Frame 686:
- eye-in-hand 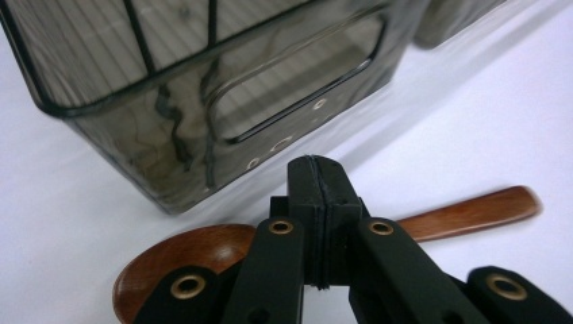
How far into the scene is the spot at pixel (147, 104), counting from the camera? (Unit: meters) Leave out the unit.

0.077

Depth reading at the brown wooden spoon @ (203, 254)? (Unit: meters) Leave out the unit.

0.096

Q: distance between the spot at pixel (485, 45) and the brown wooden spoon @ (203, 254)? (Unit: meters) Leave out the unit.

0.214

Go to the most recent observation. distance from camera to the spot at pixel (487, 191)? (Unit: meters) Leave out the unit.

0.143

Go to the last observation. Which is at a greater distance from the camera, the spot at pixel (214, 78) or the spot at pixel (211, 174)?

spot at pixel (211, 174)

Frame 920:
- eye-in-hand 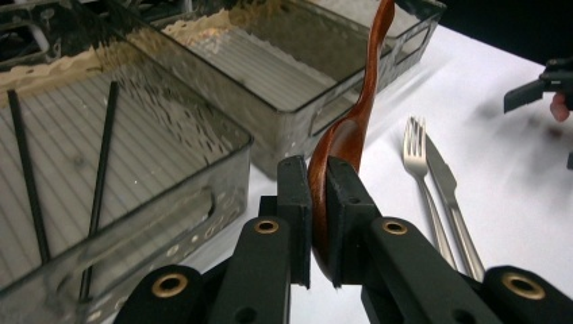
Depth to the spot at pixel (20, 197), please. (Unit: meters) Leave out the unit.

0.216

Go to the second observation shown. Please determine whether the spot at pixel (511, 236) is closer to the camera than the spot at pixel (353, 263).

nope

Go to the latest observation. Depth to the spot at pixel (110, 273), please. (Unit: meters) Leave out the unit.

0.187

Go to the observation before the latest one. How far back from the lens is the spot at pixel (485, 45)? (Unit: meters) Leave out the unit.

0.191

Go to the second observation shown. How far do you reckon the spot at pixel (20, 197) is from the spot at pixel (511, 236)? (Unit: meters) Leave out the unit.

0.388

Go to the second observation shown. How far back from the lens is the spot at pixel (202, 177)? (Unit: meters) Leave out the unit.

0.158

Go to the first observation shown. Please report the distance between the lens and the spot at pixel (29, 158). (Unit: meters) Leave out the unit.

0.150

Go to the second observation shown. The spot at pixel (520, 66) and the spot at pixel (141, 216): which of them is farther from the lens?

spot at pixel (520, 66)

